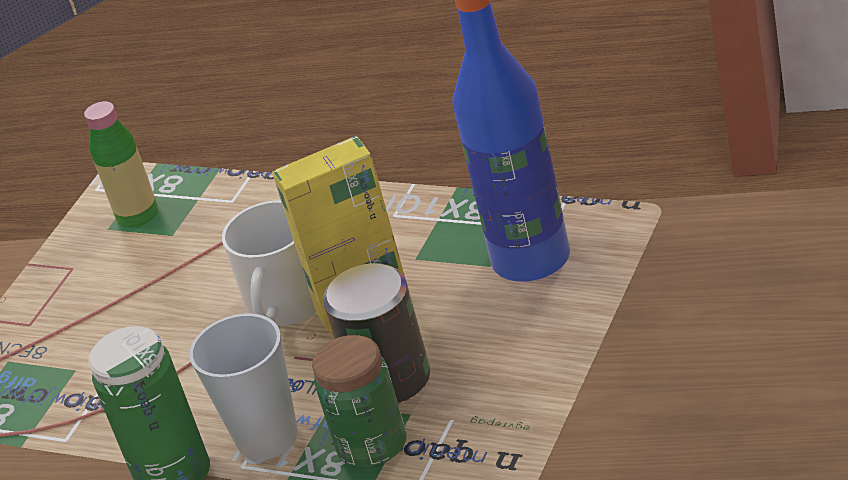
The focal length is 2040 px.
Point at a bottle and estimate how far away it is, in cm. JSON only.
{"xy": [120, 167], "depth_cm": 204.3}
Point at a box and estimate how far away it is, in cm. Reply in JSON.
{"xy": [336, 215], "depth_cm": 182.4}
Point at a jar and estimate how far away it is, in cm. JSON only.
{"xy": [147, 406], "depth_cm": 168.8}
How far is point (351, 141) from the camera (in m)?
1.82
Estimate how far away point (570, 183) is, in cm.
355.5
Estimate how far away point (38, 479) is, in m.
1.82
